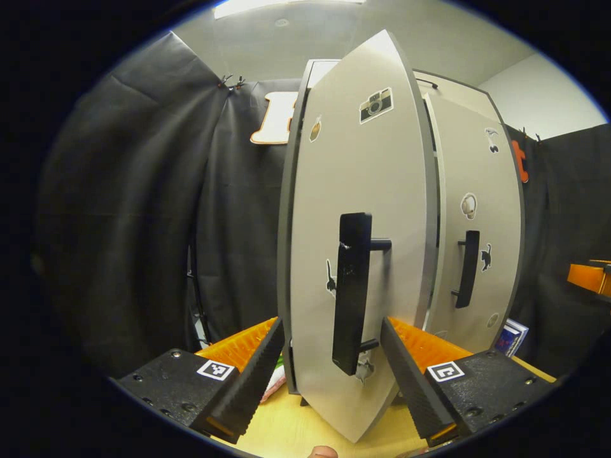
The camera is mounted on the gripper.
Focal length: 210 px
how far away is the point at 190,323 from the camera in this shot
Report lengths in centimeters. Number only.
62
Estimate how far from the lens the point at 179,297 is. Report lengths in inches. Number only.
23
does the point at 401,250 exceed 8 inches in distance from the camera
no
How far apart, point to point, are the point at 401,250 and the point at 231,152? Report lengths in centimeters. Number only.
79
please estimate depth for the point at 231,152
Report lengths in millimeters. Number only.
729
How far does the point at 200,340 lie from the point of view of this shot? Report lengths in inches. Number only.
25
